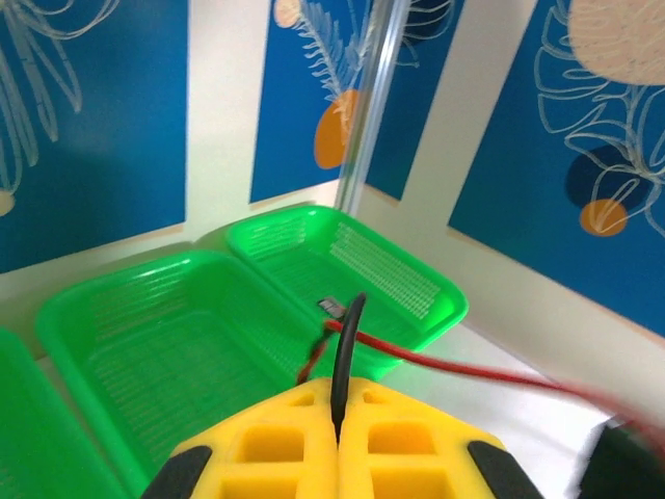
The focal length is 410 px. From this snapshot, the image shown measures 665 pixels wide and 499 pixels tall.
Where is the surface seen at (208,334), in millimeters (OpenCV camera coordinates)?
(-186, 127, 606)

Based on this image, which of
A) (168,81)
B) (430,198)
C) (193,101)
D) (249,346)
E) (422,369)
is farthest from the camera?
(430,198)

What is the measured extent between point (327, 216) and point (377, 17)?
37.5cm

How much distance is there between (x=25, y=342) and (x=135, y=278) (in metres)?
0.153

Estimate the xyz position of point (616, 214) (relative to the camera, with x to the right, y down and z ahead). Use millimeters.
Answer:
(433, -52, 617)

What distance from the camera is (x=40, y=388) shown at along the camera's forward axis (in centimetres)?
38.7

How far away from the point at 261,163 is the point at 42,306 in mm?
375

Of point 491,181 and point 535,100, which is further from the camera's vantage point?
point 491,181

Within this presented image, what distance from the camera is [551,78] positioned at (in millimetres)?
621

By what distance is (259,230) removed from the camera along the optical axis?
2.389 ft

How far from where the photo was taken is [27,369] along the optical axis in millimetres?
401

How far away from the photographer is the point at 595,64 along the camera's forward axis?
581 millimetres

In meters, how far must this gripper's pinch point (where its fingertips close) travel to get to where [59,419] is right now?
0.389

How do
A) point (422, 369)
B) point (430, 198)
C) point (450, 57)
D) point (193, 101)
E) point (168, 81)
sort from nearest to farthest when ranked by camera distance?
point (168, 81) → point (193, 101) → point (422, 369) → point (450, 57) → point (430, 198)

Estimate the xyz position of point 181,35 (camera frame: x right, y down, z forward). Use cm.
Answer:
(-18.2, -25.5, 48.5)

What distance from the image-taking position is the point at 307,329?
0.534 m

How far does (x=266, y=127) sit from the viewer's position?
65.9 cm

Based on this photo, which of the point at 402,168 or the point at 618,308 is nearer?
the point at 618,308

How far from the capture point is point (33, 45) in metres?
0.384

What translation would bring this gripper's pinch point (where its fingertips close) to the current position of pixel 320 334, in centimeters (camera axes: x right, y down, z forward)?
(-1.8, 7.3, 42.2)

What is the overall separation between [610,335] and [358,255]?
0.448 metres

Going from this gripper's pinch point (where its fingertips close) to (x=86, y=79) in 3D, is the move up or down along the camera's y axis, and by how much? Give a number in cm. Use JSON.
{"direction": "up", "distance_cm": 21.5}

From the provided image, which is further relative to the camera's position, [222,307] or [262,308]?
[222,307]

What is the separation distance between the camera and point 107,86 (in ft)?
1.476

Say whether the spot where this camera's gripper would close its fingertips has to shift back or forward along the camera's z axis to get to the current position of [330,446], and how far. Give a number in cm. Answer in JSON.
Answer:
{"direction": "back", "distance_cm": 2.9}

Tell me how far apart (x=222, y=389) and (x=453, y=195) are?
20.83 inches

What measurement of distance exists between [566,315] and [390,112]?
1.628ft
